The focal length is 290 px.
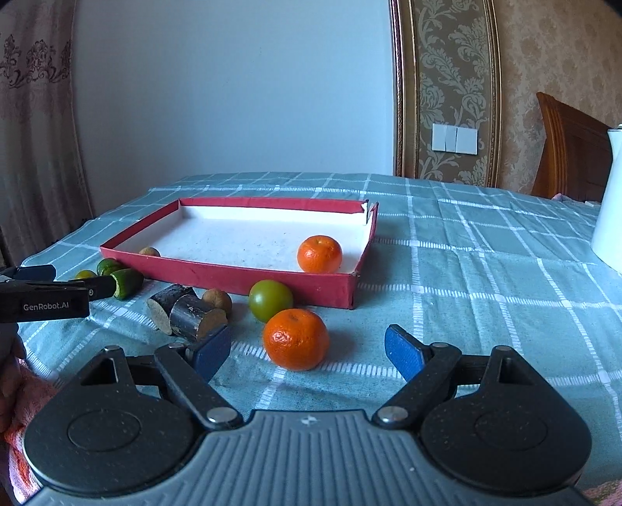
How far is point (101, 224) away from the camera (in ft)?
1.543

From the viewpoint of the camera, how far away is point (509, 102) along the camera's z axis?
0.749 m

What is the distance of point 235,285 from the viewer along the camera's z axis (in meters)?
0.249

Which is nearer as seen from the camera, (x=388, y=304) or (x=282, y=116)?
(x=388, y=304)

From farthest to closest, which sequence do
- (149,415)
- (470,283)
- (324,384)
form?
(470,283) > (324,384) > (149,415)

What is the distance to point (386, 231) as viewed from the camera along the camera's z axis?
0.376 m

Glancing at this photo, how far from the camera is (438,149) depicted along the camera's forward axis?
804 mm

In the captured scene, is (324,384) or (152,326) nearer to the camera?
(324,384)

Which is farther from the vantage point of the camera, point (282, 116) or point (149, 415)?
point (282, 116)

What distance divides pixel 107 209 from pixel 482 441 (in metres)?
1.297

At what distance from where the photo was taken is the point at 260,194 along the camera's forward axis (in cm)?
55.3

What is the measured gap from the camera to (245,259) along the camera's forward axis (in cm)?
31.9

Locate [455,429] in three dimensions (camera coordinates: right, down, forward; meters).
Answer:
(0.031, 0.035, 0.047)

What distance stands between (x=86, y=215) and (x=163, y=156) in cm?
45.4

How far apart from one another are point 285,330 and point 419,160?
0.823 meters

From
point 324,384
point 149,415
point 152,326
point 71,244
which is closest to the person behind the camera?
point 149,415

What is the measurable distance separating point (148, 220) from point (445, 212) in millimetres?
464

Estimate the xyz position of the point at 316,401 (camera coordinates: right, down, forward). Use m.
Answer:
(0.005, 0.084, 0.158)

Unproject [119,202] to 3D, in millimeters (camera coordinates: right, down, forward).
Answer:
(-754, -226, 972)

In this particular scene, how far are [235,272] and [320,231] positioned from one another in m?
0.161

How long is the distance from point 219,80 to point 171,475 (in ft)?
3.317

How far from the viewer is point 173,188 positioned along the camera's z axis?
0.657 meters

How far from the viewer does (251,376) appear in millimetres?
177
